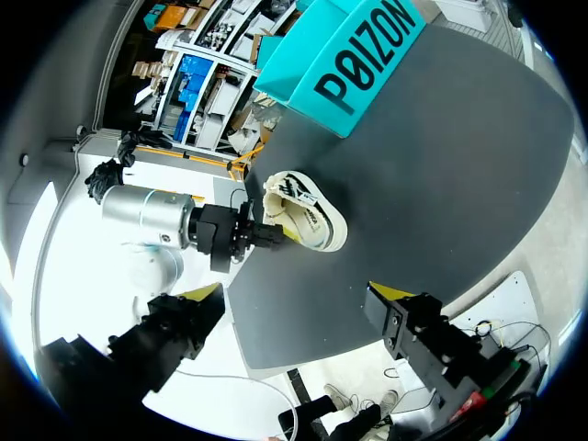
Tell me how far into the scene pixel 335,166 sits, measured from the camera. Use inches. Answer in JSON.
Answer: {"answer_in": 15.3}
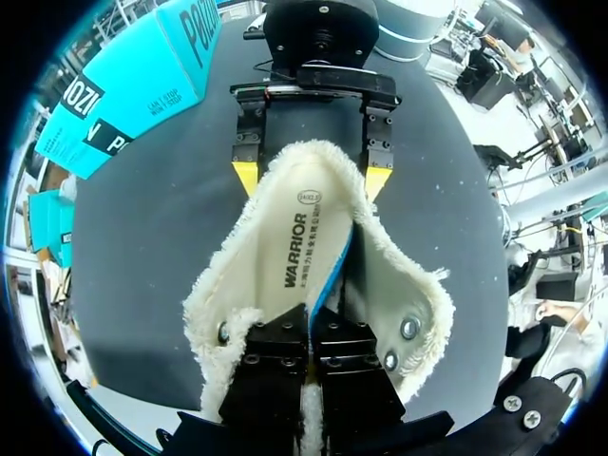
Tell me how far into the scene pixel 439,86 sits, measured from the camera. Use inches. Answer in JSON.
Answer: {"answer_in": 8.4}
